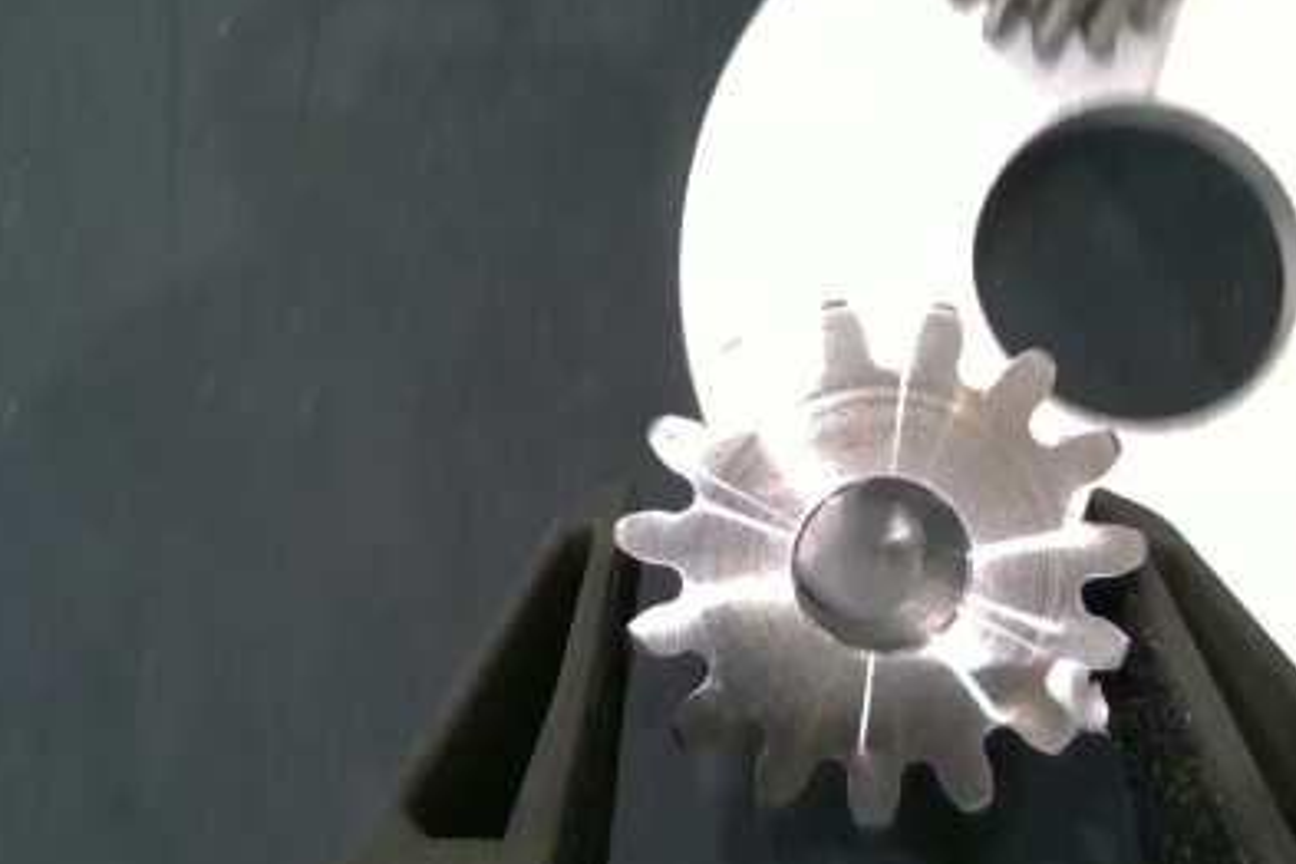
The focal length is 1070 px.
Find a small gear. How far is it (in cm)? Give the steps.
Pixel: (882, 545)
Edge pixels: (687, 703), (1089, 433)
Apparent size = √((1089 - 687)² + (703 - 433)²) = 484 px
True size ≈ 4.6 cm
Depth = focal length × true size / apparent size = 1070 × 4.6 / 484 = 10.2 cm
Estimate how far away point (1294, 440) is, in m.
0.166
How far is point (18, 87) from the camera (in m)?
0.164
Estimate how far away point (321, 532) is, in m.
0.163
